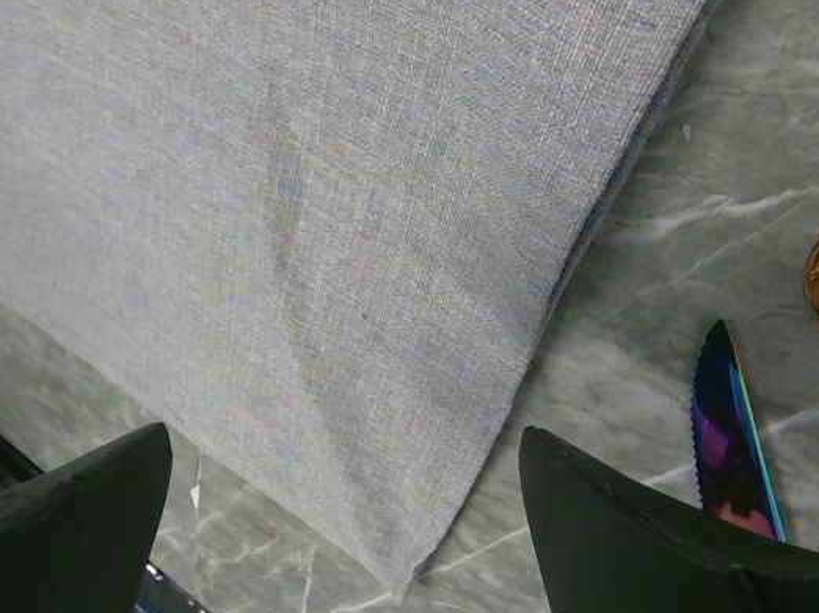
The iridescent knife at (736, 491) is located 11 centimeters from the end effector's fingertips.
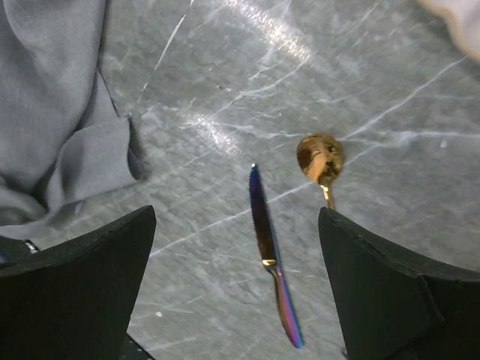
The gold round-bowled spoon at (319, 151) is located 13 centimeters from the end effector's fingertips.
